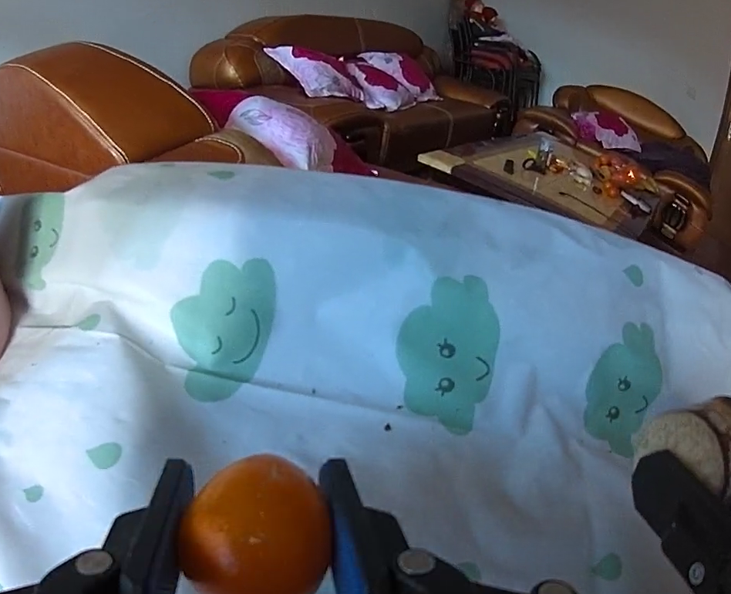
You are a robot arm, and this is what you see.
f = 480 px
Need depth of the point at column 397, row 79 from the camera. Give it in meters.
2.600 m

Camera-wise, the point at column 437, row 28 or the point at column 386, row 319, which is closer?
the point at column 386, row 319

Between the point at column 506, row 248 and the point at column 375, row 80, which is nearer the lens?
the point at column 506, row 248

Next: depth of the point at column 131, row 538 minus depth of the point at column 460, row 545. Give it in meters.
-0.070 m

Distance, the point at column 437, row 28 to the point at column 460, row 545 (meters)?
4.482 m

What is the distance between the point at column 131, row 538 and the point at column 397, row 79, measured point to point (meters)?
2.869 m

